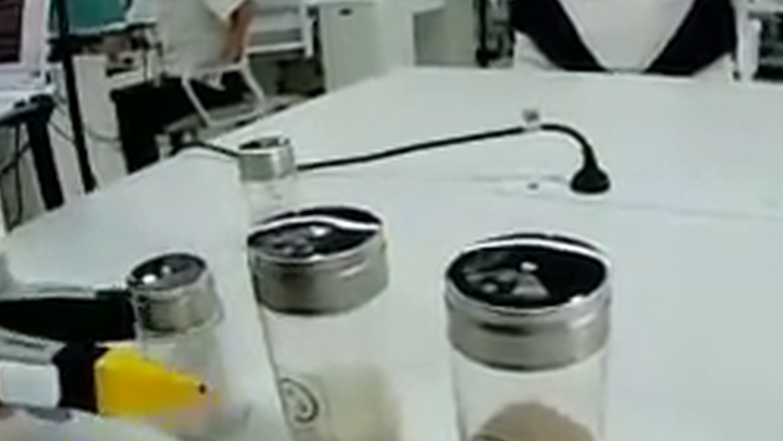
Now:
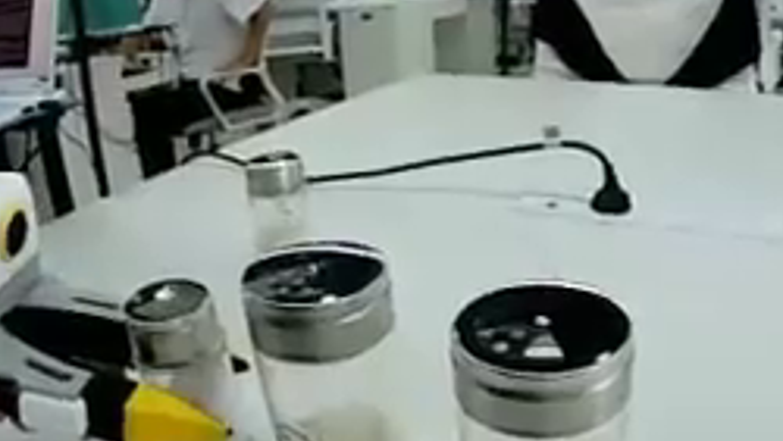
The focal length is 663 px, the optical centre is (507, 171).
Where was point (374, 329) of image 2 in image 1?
[372, 283]
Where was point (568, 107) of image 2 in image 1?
[547, 96]
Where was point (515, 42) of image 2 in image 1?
[494, 35]
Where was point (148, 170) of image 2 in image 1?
[133, 165]
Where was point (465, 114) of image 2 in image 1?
[446, 102]
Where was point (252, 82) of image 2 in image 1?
[233, 80]
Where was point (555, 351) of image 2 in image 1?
[540, 291]
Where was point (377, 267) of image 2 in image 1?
[373, 227]
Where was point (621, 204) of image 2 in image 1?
[600, 184]
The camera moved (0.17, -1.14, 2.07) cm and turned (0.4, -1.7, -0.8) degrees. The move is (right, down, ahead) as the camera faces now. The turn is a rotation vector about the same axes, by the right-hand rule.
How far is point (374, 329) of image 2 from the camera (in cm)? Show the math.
In image 1: (372, 283)
Lens distortion: small
With the camera's turn undone = (372, 283) rotated by (-0.4, 1.7, 0.8) degrees = (391, 285)
Shift in y = 285 - 329 = -44 px
Pixels from centre = 285 - 171 = 114 px
Depth = (focal length * move down - pixels from centre * move ahead) / shift = (663 * (-1.14) - 114 * 2.07) / (-44) = (-755.82 - 235.98) / (-44) = -991.8 / (-44) = 22.5 cm
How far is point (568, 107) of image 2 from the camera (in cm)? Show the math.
In image 1: (547, 96)
Lens distortion: small
With the camera's turn undone = (547, 96) rotated by (-0.4, 1.7, 0.8) degrees = (568, 101)
Shift in y = 101 - 107 = -6 px, too small to triangulate
Estimated depth ≈ 98.4 cm
